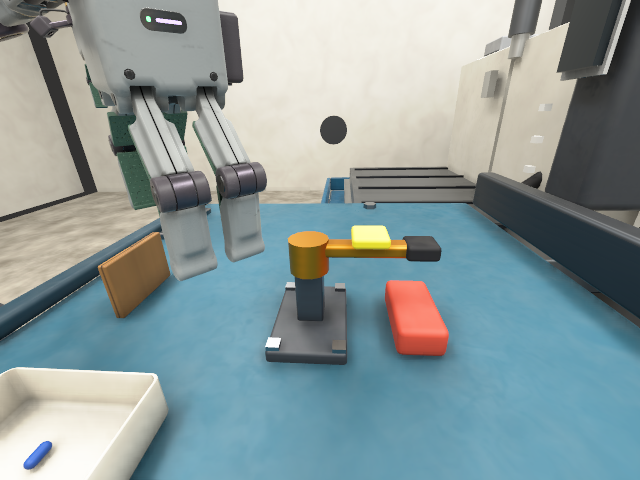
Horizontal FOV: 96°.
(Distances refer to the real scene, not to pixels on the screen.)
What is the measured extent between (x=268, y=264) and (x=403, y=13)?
14.598 feet

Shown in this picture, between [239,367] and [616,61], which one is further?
[616,61]

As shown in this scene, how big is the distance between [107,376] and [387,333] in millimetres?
319

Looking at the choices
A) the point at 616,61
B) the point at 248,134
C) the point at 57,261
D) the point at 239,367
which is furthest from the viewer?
the point at 248,134

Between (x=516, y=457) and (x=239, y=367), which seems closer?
(x=516, y=457)

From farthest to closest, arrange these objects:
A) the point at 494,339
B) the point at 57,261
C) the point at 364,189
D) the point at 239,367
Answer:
the point at 57,261, the point at 364,189, the point at 494,339, the point at 239,367

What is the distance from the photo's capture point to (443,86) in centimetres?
398.0

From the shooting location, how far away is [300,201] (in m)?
4.114

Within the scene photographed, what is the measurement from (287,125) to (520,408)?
14.822 feet

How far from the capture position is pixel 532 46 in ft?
4.640

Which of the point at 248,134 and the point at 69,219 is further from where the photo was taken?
the point at 248,134

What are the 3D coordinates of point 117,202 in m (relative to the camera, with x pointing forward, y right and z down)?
(4.302, -3.031, -0.561)

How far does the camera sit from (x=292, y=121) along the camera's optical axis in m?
4.303

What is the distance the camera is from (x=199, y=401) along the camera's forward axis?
304 mm

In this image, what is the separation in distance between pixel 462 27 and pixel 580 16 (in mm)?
3850

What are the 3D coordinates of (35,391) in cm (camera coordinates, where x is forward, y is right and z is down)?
(29.8, -29.5, 15.7)

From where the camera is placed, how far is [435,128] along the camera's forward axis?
419.9cm

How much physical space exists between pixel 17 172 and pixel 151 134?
224.15 inches

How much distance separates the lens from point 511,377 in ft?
1.057

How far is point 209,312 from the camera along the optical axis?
1.453ft

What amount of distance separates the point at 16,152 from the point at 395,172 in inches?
200.61

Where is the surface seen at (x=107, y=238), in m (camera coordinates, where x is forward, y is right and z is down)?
(2.995, -2.215, -0.016)

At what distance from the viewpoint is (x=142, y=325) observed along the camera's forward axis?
41.9cm
